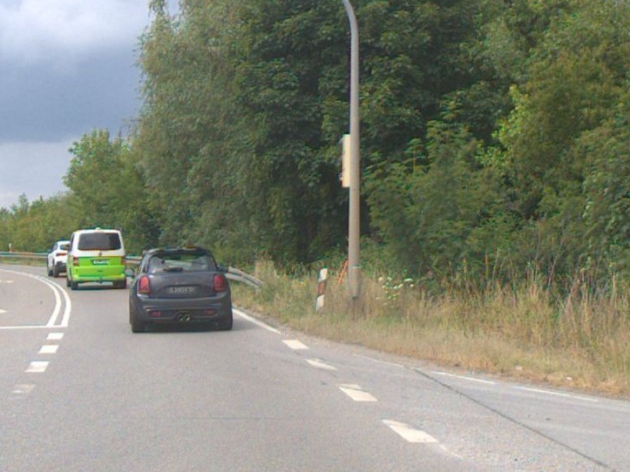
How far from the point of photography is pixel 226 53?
40.3 m

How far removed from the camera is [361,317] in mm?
23159

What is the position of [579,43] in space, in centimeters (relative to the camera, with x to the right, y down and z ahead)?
(641, -448, 3496)

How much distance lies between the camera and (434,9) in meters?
36.3

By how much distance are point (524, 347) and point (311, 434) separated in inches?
335

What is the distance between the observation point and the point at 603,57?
120ft

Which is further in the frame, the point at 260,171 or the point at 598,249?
the point at 260,171

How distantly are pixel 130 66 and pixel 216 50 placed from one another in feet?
41.4

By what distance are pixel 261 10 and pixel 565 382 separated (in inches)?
893

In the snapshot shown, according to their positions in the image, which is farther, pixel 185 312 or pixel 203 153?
pixel 203 153

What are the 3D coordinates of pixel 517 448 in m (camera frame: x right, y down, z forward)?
(1.52, 1.53, 10.81)

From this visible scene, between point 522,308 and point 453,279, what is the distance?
2.79 metres

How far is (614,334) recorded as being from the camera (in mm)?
18702

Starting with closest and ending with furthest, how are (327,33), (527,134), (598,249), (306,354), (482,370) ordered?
(482,370) < (306,354) < (598,249) < (527,134) < (327,33)

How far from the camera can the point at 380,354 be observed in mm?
18877

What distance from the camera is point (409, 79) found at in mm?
36089

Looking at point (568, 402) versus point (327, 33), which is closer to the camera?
point (568, 402)

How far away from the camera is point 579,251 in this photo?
76.7 feet

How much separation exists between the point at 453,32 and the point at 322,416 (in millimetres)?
25302

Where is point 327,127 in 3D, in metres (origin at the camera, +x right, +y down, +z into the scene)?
(0.29, -2.59, 35.33)

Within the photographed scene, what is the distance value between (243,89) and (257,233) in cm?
935

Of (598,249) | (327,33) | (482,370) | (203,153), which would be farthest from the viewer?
(203,153)

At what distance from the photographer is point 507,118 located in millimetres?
36621
